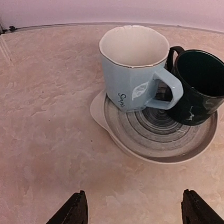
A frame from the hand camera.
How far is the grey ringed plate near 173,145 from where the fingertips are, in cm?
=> 18.2 cm
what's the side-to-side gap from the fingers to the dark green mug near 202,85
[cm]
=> 11.6 cm right
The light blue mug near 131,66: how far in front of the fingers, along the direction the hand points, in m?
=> 0.126 m
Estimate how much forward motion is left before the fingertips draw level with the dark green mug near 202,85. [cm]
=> 21.4 cm
